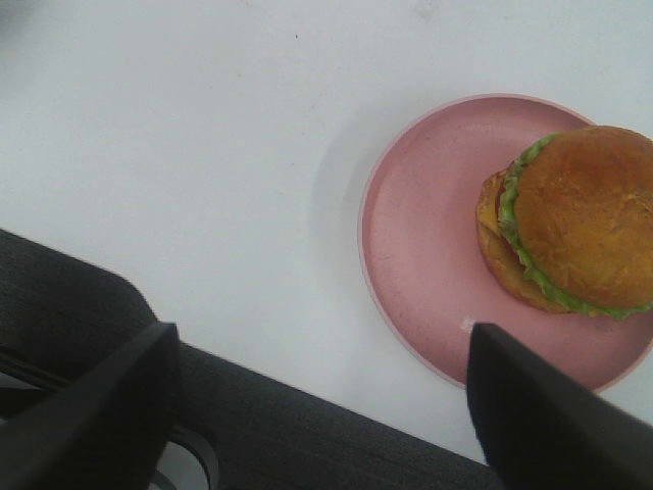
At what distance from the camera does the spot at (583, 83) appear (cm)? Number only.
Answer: 40
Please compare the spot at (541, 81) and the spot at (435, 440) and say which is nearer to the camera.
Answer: spot at (435, 440)
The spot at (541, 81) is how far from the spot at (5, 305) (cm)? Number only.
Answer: 91
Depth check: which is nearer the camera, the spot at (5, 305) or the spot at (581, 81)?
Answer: spot at (581, 81)
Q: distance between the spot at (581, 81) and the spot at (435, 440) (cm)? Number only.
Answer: 29
